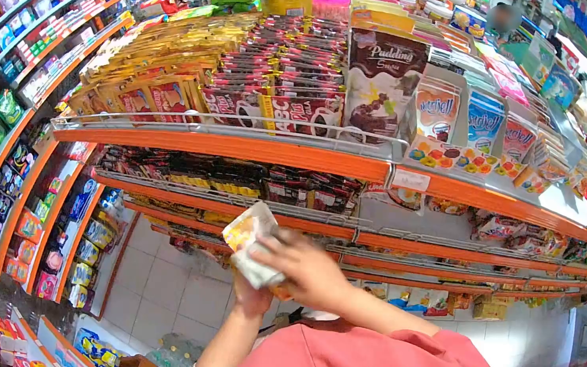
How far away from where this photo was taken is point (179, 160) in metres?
0.532

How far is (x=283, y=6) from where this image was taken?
19.35 inches

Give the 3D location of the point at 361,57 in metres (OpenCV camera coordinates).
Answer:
(0.078, -0.144, 0.244)

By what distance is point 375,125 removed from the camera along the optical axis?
1.016 ft

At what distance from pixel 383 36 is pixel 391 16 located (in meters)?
0.121

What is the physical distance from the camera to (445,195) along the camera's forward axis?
0.339 meters

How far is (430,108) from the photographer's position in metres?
0.307

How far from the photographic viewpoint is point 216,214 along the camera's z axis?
0.689 metres

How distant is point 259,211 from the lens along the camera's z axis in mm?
425

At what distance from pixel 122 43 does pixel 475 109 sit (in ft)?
2.810

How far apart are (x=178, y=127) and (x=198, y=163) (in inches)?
6.46

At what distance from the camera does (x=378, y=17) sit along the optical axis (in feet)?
0.931

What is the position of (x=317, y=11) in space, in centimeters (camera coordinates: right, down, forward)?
(6.7, -44.2, 50.9)

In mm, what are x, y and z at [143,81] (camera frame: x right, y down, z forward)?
(-245, -176, 324)

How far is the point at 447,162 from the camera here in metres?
0.301
